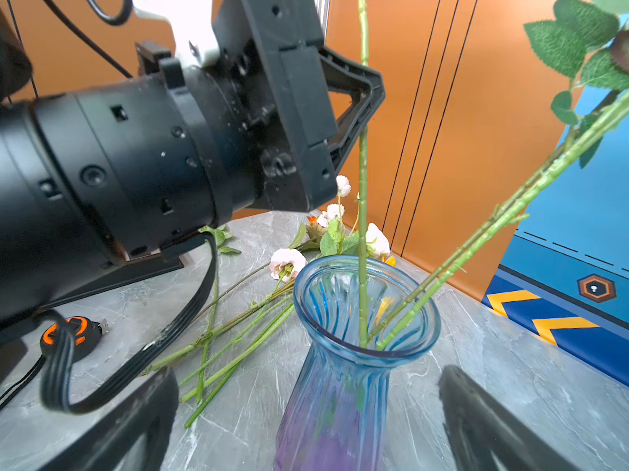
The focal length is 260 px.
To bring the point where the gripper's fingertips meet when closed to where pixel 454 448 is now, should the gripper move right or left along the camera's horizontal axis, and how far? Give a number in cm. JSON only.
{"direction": "right", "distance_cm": 4.9}

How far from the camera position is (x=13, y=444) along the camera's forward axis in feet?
0.88

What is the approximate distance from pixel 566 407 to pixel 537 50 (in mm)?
454

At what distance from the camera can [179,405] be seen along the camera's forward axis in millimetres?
322

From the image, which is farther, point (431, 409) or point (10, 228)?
point (431, 409)

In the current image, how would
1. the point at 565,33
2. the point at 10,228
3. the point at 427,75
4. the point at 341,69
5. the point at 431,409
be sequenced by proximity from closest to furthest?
1. the point at 10,228
2. the point at 341,69
3. the point at 565,33
4. the point at 431,409
5. the point at 427,75

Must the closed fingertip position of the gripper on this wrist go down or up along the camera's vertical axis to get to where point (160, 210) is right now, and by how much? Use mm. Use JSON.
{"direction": "up", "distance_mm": 55}

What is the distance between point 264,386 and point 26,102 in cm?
36.1

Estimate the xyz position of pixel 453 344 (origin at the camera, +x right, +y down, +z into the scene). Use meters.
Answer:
(0.237, 0.174, 0.464)

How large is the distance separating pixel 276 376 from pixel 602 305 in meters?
0.55

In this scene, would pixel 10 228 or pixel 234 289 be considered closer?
pixel 10 228

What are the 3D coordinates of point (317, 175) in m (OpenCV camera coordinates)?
(0.001, -0.019, 0.087)

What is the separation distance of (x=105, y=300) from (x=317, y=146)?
0.52 m

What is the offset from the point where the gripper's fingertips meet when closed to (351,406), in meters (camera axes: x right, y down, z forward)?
(0.030, 0.067, 0.098)

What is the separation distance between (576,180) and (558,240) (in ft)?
0.33

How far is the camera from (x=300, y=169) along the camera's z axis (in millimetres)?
84

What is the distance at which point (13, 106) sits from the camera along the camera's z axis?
2.89 inches

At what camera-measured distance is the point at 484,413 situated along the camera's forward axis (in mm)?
73

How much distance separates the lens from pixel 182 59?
0.322 ft

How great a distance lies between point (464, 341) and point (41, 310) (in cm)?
54.3

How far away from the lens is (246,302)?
1.581 feet

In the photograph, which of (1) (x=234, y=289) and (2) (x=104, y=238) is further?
(1) (x=234, y=289)

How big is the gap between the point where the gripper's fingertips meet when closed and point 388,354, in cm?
7.8

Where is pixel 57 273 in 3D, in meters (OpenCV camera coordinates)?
(-0.073, 0.010, 0.074)

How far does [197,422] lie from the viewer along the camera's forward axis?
0.31 m

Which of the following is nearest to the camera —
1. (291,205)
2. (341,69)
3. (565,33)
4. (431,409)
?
(291,205)

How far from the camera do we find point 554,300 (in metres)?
0.51
